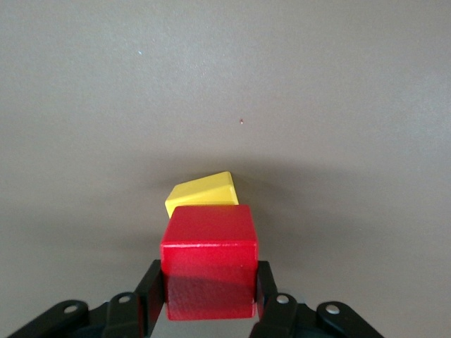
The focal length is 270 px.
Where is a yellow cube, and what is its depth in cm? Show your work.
Position in the image: (204, 193)
Edges: (165, 200), (234, 187)
Size in pixels = sqrt((234 - 165)^2 + (200 - 187)^2) = 70 px
True size ≈ 5.0 cm
Distance from the camera = focal length * true size / size in pixels = 270 * 5.0 / 70 = 19.3 cm
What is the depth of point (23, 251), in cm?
24.3
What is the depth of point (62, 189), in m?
0.232
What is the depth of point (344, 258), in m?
0.257
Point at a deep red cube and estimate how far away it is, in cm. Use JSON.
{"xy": [209, 260], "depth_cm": 14.5}
